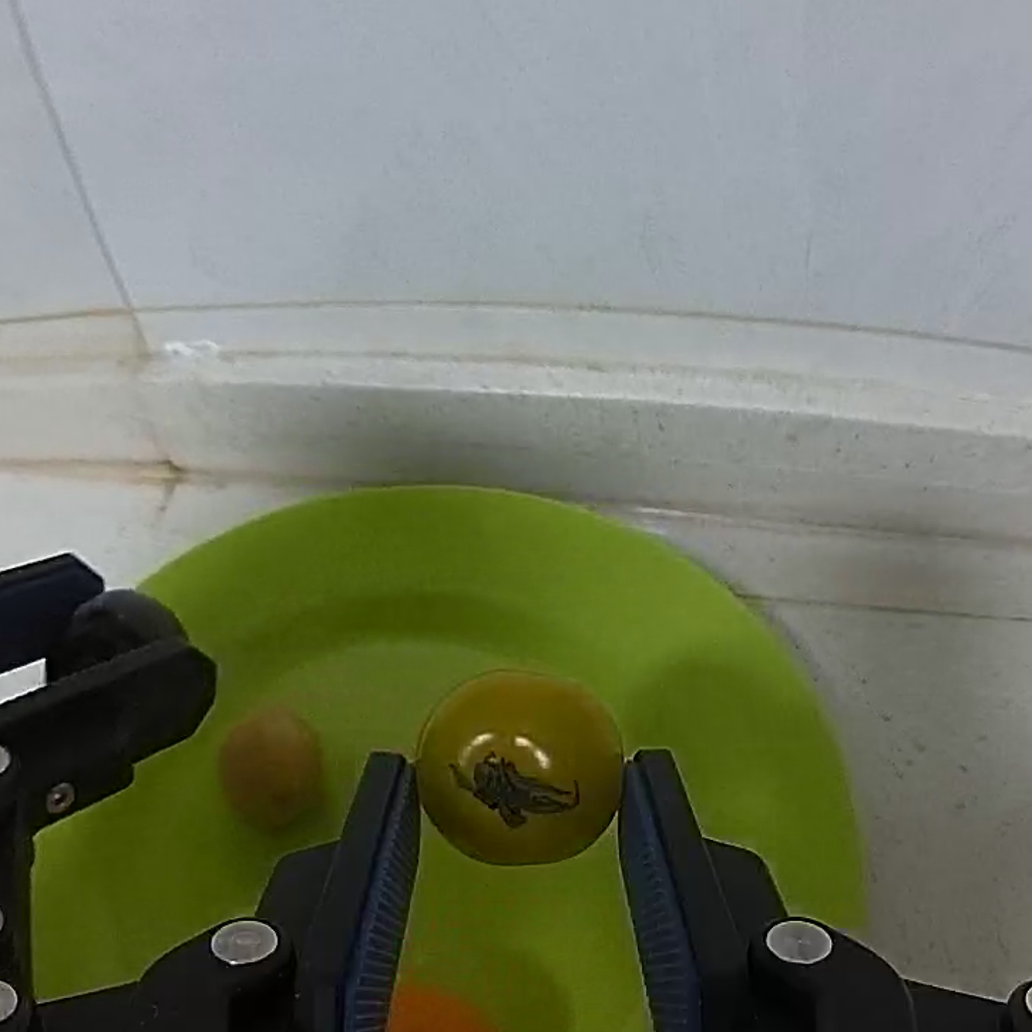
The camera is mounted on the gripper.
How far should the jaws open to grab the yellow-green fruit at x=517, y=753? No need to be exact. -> About 28 millimetres.
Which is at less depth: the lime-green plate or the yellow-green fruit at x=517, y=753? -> The yellow-green fruit.
